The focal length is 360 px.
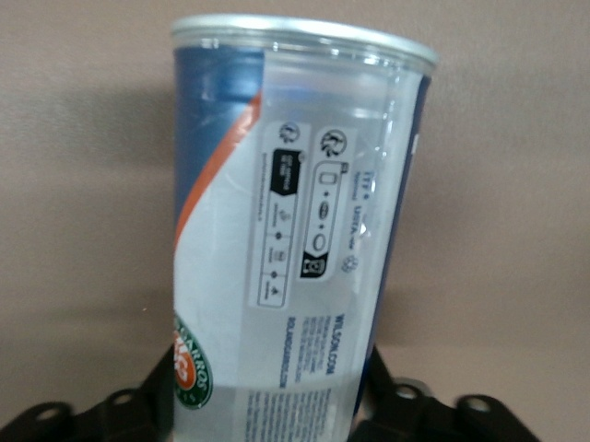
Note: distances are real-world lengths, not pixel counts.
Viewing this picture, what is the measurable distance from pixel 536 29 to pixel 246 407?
0.17 meters

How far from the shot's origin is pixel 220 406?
0.11m

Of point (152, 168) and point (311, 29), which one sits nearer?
point (311, 29)

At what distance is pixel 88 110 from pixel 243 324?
0.363ft

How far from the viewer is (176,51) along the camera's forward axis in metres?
0.09

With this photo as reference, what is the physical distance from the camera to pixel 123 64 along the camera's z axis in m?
0.14

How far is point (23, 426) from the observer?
0.312 feet

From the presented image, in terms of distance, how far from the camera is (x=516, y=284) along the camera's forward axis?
16.2 cm

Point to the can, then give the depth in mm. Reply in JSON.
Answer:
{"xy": [295, 250], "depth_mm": 97}

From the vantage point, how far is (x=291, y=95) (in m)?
0.08

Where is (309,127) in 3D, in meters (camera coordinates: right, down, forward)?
(0.003, -0.023, 0.087)

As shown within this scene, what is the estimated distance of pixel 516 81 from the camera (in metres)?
0.14

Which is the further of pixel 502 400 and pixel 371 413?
pixel 502 400

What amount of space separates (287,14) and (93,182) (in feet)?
0.35

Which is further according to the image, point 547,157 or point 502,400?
point 502,400

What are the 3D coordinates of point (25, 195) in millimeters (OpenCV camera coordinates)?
(-121, -12, 157)

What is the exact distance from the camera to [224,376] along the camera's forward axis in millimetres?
108

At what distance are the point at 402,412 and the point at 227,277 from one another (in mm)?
62
